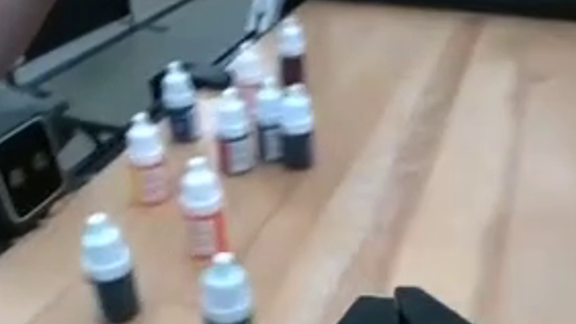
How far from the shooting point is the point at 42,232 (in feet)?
1.126

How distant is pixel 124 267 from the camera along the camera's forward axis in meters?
0.272

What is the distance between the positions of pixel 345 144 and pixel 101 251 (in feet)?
0.622

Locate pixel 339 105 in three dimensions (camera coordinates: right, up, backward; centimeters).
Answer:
(3.6, 3.9, -46.6)

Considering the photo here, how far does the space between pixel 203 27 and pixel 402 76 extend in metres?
2.778

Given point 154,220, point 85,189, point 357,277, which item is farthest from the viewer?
point 85,189

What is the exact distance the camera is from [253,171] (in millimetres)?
389

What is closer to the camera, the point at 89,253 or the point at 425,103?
the point at 89,253

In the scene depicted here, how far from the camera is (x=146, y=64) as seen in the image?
279.6 centimetres

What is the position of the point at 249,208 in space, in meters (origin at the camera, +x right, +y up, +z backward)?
(-0.020, -0.025, -0.354)

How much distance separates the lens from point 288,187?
37.1cm

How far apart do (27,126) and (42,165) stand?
22 mm

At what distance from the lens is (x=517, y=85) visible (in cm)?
48.3

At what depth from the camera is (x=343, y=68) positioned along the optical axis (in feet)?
1.716

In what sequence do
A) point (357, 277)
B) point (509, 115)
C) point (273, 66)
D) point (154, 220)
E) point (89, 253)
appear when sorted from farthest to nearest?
point (273, 66)
point (509, 115)
point (154, 220)
point (357, 277)
point (89, 253)

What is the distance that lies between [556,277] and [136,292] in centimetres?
18.6

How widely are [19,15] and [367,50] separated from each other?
40.8 centimetres

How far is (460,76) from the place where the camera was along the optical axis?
1.647 ft

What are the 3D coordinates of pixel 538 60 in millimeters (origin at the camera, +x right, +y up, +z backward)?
(201, 81, -526)

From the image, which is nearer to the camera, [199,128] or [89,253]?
[89,253]

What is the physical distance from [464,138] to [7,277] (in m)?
0.271

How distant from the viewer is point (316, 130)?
0.432 m

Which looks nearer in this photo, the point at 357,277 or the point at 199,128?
the point at 357,277
